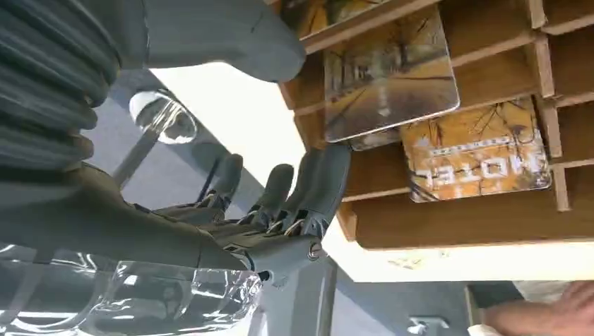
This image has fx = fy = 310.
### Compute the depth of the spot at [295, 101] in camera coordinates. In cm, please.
Looks like 15.3 centimeters.

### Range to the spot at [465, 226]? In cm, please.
It's about 14.8 centimeters away.

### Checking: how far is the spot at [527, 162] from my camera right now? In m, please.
Somewhere near 0.122 meters.

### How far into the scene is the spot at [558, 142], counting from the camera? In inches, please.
4.6 inches.

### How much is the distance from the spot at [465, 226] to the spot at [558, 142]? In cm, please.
Approximately 5.3 centimeters.

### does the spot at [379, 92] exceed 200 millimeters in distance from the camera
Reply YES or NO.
NO.

